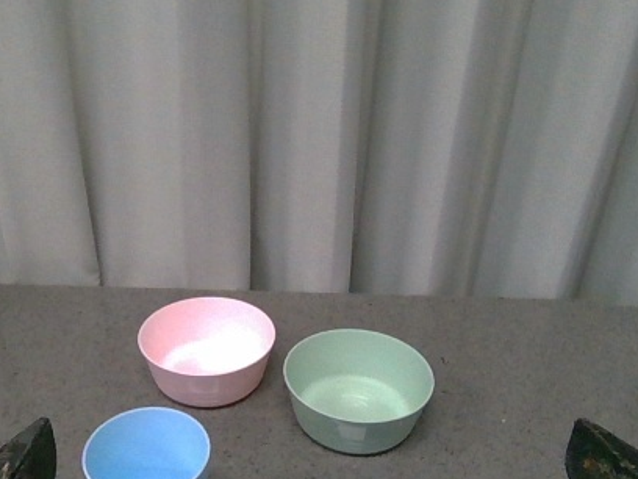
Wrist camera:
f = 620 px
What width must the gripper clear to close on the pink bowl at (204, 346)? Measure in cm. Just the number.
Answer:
11
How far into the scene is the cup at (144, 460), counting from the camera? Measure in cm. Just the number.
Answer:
41
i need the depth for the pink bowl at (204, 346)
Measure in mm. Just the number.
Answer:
598
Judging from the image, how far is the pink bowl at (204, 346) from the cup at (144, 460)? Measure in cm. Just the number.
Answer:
20
